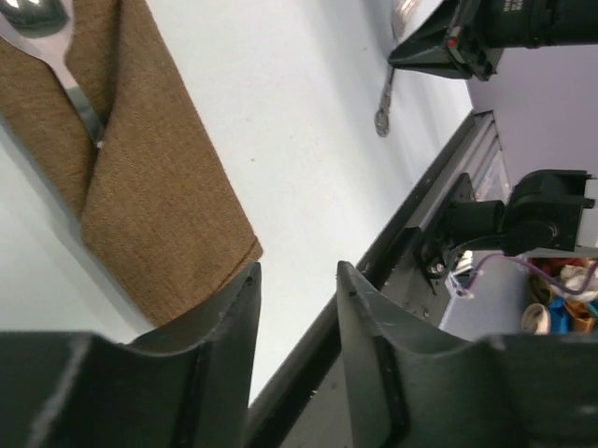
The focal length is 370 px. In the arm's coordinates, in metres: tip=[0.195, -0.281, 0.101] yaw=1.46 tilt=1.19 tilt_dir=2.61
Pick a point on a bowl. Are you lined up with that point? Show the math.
Bowl: at (38, 20)
Going straight down, the gripper lands at: (202, 272)
Gap right in the image ≈ -0.084 m
Gap up in the image ≈ 0.108 m
Image right, in the arm's axes = (cos(yaw), sin(yaw)) = (cos(1.46), sin(1.46)) = (0.111, 0.994)
Image up, in the arm's axes = (-sin(yaw), cos(yaw)) = (-0.994, 0.111)
Move = gap right × image right + gap up × image up = -0.084 × (0.111, 0.994) + 0.108 × (-0.994, 0.111) = (-0.117, -0.072) m
Target = tip + move = (0.195, -0.281) + (-0.117, -0.072) = (0.078, -0.353) m
Length of the move = √((-0.117)² + (-0.072)²) = 0.137 m
Lined up (within 0.02 m)? 0.137 ≥ 0.02, so no
